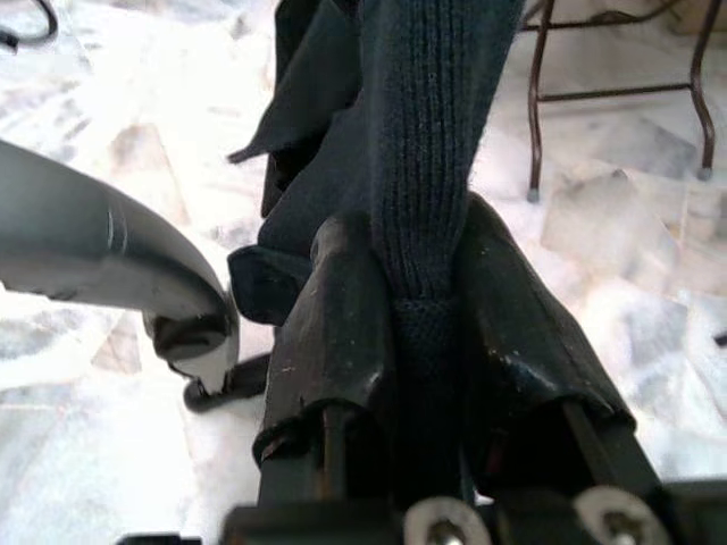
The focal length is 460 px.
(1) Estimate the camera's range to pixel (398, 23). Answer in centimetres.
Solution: 6 cm
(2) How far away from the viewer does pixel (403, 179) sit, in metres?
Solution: 0.06 m
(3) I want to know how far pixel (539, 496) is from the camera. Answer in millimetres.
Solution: 65 mm
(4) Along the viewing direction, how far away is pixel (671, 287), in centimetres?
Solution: 88 cm
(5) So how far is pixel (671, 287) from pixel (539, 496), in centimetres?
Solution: 100 cm
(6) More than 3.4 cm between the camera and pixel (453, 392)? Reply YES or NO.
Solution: YES
